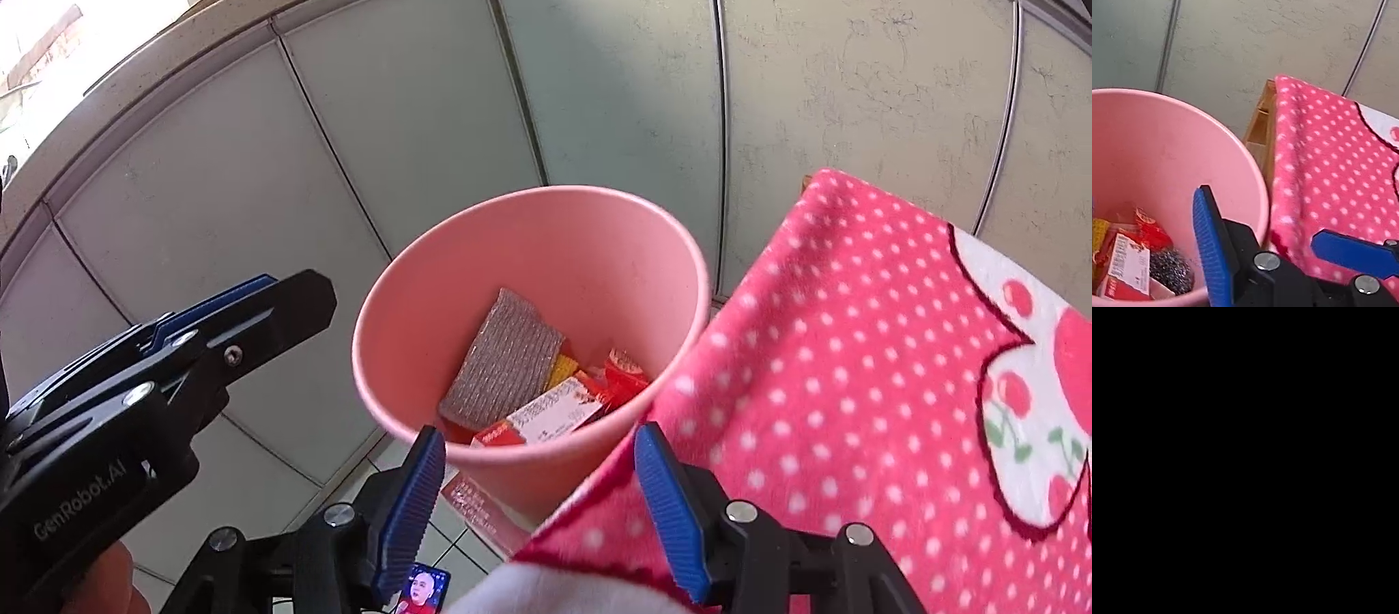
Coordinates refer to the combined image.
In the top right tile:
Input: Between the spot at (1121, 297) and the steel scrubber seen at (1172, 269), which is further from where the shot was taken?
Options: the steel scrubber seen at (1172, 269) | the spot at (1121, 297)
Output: the steel scrubber seen at (1172, 269)
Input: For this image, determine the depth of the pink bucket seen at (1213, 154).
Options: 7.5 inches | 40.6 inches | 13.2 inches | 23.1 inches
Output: 13.2 inches
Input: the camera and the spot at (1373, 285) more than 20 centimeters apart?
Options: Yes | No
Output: No
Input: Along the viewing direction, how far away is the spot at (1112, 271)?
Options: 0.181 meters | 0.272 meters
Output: 0.272 meters
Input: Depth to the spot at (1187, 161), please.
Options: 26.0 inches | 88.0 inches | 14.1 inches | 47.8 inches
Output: 14.1 inches
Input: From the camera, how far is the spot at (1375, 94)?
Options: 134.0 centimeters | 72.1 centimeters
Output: 72.1 centimeters
